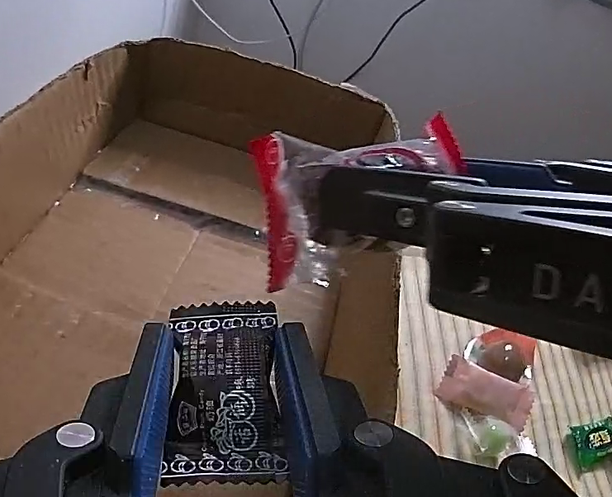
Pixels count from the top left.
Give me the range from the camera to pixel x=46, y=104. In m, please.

0.214

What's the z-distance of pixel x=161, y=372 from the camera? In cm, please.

9.9

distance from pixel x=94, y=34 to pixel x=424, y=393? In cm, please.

32.4

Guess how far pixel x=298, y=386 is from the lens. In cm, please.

9.9

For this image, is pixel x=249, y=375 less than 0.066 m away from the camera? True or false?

false

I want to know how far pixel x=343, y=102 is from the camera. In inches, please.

11.6

